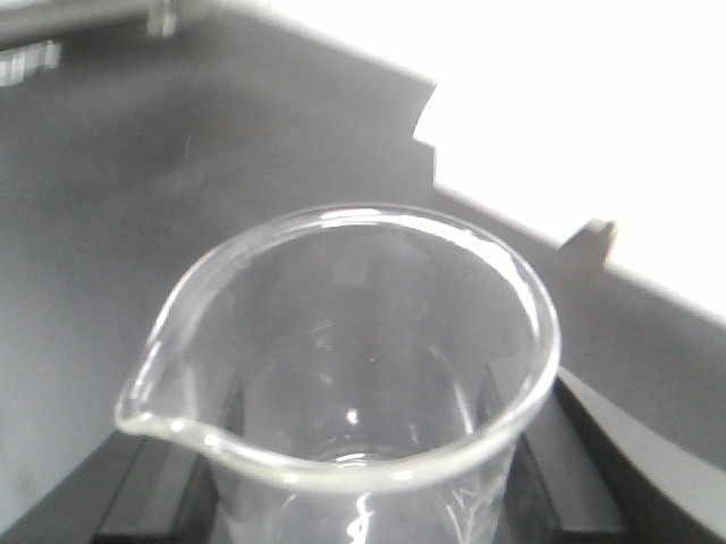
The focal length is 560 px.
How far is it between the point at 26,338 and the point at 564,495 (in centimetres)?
33.8

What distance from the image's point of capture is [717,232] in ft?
1.11

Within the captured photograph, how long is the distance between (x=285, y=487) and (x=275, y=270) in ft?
0.17

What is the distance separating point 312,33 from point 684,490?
0.84 meters

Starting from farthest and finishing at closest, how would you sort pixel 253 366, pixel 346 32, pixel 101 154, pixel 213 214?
pixel 346 32, pixel 101 154, pixel 213 214, pixel 253 366

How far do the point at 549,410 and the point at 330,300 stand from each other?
0.05 m

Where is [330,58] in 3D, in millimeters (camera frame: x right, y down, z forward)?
(-41, -260, 745)

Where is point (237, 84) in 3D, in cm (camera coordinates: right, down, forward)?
(-14.6, -20.1, 66.4)

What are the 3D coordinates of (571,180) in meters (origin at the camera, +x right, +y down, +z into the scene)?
(0.144, -0.051, 0.388)

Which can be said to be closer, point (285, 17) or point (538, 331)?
point (538, 331)

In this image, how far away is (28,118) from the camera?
0.57 meters

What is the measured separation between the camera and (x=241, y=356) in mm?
116

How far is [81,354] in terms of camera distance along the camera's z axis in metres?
0.32

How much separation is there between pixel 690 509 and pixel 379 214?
0.255ft

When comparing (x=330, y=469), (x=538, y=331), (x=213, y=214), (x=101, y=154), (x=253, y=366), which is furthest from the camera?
(x=101, y=154)

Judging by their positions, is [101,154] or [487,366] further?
[101,154]

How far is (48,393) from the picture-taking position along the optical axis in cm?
30.0

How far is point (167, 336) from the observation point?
102mm

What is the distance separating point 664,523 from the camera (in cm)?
6.7

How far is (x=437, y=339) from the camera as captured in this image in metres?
0.12

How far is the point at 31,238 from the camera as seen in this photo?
16.09 inches

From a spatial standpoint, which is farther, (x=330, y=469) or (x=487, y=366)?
(x=487, y=366)
